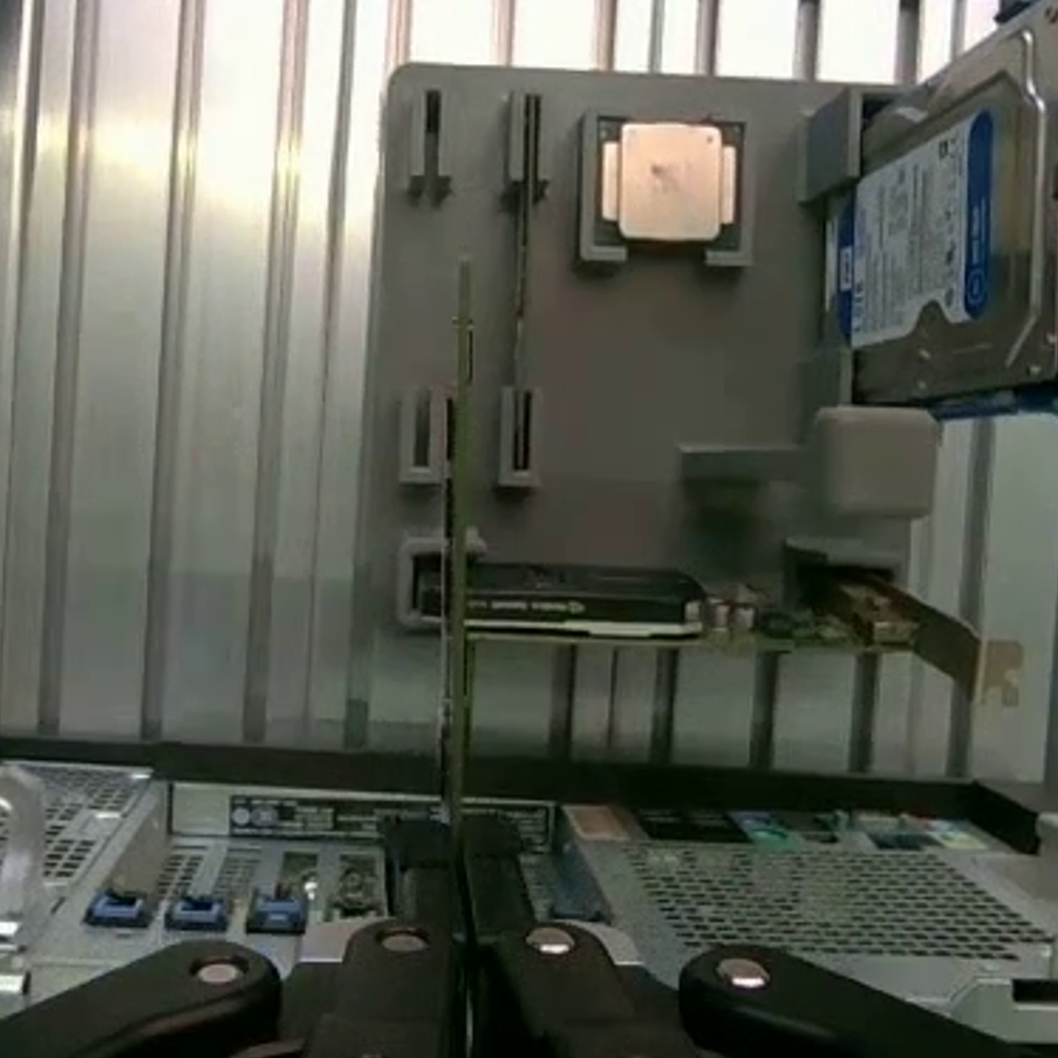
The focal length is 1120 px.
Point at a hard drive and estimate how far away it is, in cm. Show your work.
Location: (983, 239)
Endpoints: (974, 396), (1009, 21)
Span in the image = √((1009 − 974)² + (396 − 21)²) = 377 px
Real span ≈ 10.3 cm
Depth = focal length × real span / span in the image = 1120 × 10.3 / 377 = 30.6 cm
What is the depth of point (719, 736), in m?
0.436
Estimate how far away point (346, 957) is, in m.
0.104
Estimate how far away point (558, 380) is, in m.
0.424
